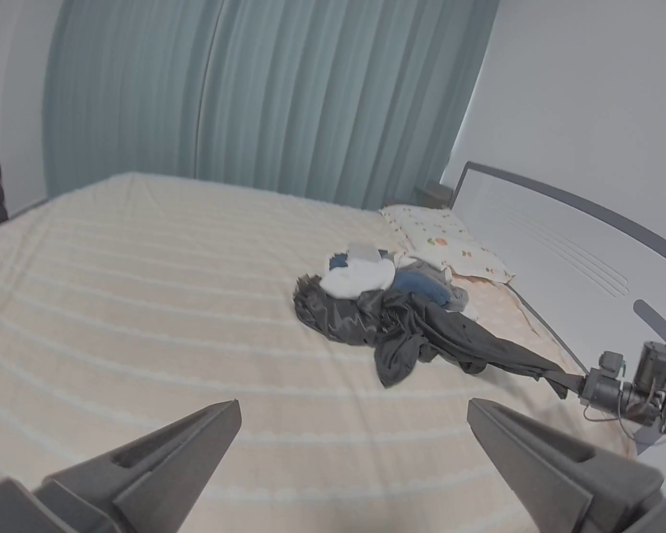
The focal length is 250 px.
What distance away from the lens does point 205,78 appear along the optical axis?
50.38 inches

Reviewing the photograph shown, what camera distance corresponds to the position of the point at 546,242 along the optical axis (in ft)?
2.327

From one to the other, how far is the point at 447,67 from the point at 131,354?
6.741 ft

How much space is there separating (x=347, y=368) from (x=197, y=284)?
37.5 centimetres

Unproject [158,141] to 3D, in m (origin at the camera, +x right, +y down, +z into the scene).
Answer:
(-1.219, -0.878, 1.439)

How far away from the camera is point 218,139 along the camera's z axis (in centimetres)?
148.3

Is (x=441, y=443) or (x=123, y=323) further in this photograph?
(x=123, y=323)

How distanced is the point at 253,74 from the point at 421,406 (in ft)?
5.981

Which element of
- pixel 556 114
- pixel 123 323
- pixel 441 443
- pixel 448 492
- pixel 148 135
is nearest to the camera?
pixel 448 492

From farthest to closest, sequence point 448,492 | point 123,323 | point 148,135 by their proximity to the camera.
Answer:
point 148,135, point 123,323, point 448,492

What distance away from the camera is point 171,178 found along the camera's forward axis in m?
1.251

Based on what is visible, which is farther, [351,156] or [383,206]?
[383,206]

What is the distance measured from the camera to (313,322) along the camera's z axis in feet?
1.616

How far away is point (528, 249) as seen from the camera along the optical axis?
2.598 feet

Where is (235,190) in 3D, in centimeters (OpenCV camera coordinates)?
(-51.6, -40.4, 125.7)

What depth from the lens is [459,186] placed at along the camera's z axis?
1358 millimetres

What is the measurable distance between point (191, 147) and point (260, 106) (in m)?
0.534

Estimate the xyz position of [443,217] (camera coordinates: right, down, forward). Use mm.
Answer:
(597, -274, 1264)

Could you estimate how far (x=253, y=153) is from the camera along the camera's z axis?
60.75 inches

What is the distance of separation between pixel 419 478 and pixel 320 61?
6.121ft

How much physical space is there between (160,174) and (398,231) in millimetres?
1676

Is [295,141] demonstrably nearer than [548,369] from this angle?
No

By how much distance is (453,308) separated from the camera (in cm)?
61.1
